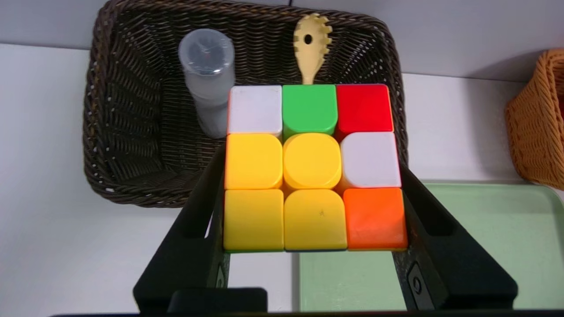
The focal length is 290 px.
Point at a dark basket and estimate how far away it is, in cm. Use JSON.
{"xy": [123, 132], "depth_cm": 27.9}
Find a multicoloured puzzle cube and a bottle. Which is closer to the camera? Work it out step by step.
Multicoloured puzzle cube: at (311, 167), depth ≈ 9.9 cm
Bottle: at (207, 75), depth ≈ 20.4 cm
Compare the depths: 9.9 < 20.4
Answer: multicoloured puzzle cube
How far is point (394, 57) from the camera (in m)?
0.30
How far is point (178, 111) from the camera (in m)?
0.35
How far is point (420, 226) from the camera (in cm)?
8.9
